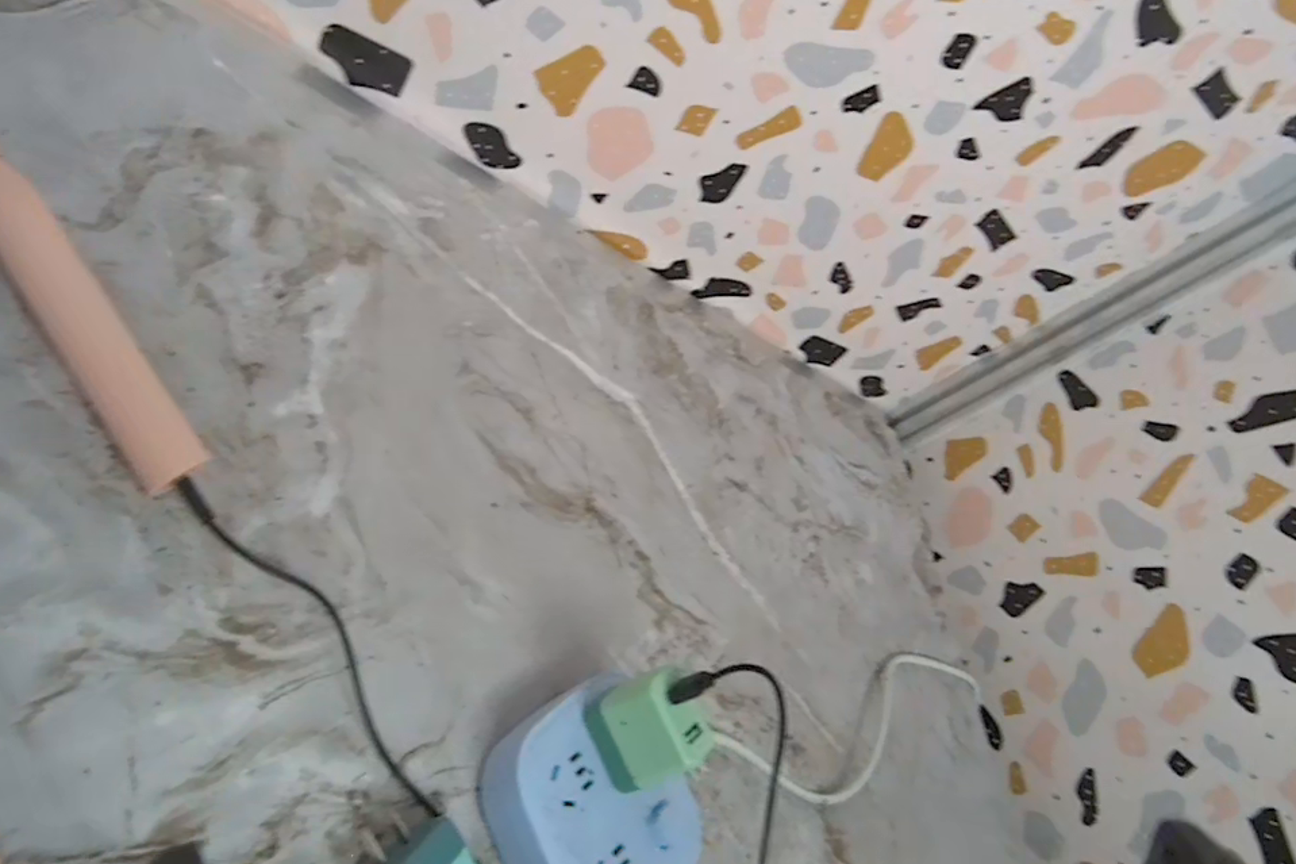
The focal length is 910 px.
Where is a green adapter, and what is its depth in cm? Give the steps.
Position in the image: (648, 732)
Opposite edges: (598, 749), (702, 710)
Size in pixels = sqrt((702 - 598)**2 + (749 - 710)**2) = 111 px
True size ~ 5.0 cm
Distance from the camera = focal length * true size / size in pixels = 910 * 5.0 / 111 = 41.0 cm
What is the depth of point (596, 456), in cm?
56.2
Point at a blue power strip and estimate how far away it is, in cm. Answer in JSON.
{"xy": [593, 845], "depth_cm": 39.3}
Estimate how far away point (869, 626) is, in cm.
71.6
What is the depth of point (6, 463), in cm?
31.8
